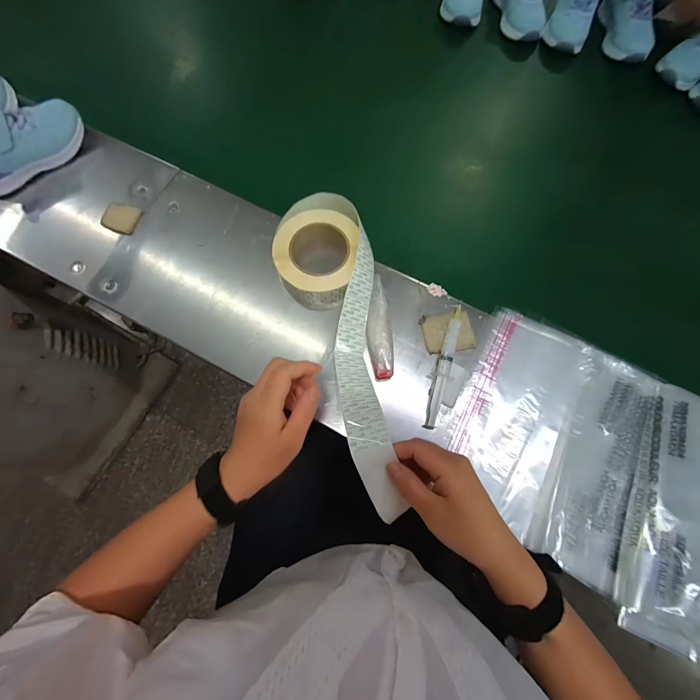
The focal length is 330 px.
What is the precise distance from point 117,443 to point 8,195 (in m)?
0.813

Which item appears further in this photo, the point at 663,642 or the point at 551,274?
the point at 551,274

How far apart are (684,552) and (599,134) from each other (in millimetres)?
653

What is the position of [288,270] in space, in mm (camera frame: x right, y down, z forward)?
(-82, -106, 434)

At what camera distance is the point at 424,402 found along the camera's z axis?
0.430 meters

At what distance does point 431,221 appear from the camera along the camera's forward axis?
0.809 metres

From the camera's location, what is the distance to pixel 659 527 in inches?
13.91

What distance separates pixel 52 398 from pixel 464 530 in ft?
3.341

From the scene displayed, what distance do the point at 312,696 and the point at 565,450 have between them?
14.23 inches

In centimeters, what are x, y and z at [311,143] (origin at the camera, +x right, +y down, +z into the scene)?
(-9.3, -49.9, 79.2)

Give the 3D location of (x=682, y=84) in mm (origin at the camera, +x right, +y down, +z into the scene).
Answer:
(594, -473, 584)

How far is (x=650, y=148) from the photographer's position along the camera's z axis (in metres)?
0.555

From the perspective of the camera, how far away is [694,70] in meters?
0.584

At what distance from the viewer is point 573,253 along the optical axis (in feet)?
1.998

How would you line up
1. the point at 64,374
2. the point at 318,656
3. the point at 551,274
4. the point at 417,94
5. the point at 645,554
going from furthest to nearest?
the point at 64,374, the point at 417,94, the point at 551,274, the point at 645,554, the point at 318,656

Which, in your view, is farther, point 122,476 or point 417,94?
point 122,476

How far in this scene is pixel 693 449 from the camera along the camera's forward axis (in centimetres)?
38.2

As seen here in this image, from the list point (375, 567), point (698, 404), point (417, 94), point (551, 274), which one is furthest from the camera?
point (417, 94)

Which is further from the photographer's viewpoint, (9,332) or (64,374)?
(64,374)

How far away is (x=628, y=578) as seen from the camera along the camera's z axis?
0.349 meters

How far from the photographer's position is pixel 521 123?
0.655 metres

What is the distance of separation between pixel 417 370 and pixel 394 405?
56mm

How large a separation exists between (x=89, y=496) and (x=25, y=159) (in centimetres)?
98.4
